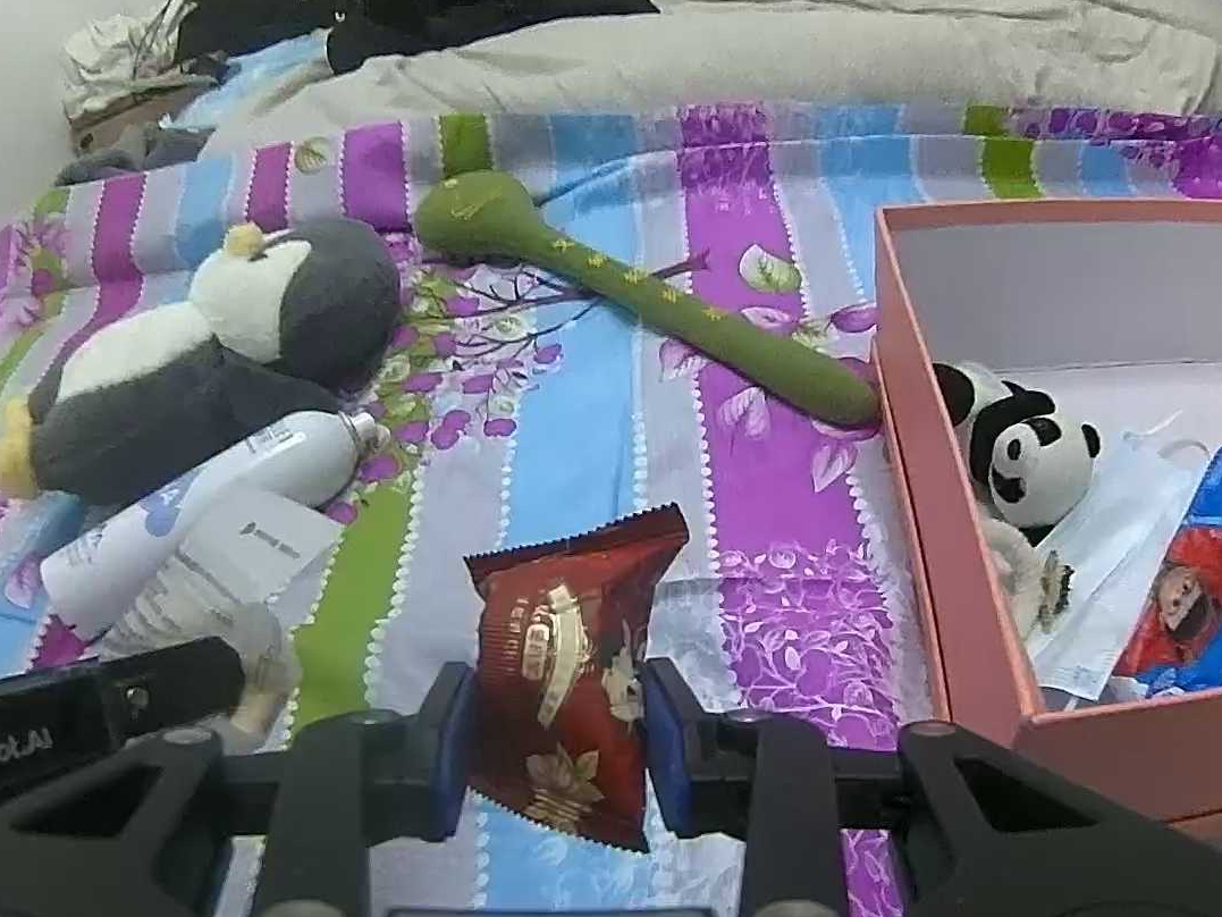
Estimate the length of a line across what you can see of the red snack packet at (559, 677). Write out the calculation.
Actual size ≈ 5.1 cm
Opposite edges: (540, 823), (579, 537)
Size in pixels = sqrt((579 - 540)^2 + (823 - 537)^2) = 289 px
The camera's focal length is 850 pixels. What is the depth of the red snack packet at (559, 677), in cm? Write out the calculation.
Distance from the camera = focal length * actual size / size in pixels = 850 * 5.1 / 289 = 15.0 cm
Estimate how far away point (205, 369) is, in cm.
53.9
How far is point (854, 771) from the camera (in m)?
0.086
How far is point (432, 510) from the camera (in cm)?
49.6
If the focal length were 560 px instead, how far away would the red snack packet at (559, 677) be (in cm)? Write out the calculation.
Distance from the camera = focal length * actual size / size in pixels = 560 * 5.1 / 289 = 9.9 cm
